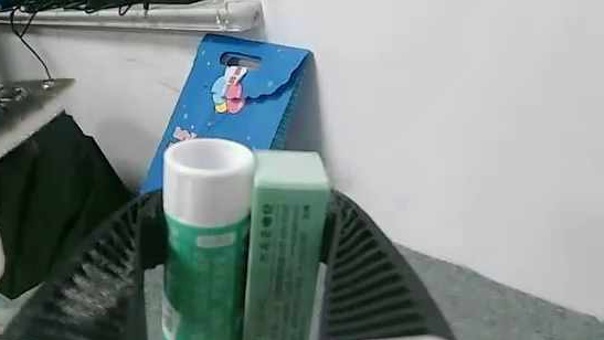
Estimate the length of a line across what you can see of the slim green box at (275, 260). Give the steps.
Physical span ≈ 1.7 cm
Edges: (248, 259), (319, 264)
Apparent span = sqrt((319 - 248)^2 + (264 - 259)^2) = 71 px
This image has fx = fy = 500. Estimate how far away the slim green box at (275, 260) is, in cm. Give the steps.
Distance = focal length * physical span / apparent span = 500 * 1.7 / 71 = 12.0 cm
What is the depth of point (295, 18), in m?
0.557
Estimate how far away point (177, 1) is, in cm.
75.7
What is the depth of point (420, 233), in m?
0.524
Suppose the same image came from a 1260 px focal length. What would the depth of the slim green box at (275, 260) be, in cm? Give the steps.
Distance = focal length * physical span / apparent span = 1260 * 1.7 / 71 = 30.2 cm
